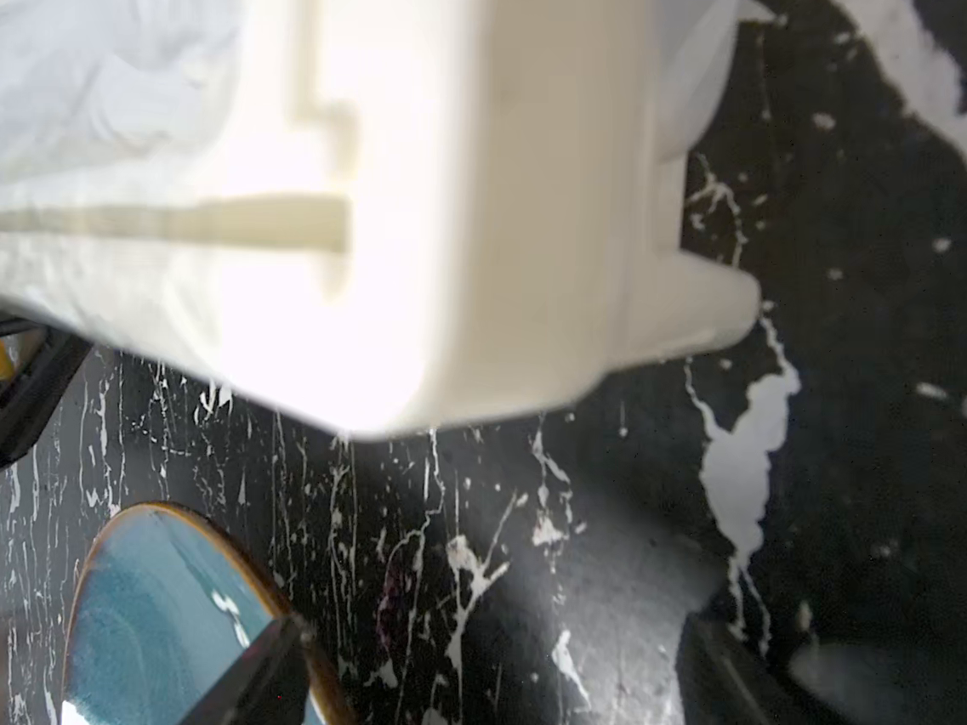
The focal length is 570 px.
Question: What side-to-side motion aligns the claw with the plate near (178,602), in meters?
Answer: 0.095 m left

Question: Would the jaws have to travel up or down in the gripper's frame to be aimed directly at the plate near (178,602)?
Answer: down

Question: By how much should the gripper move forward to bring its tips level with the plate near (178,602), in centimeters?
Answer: about 5.3 cm

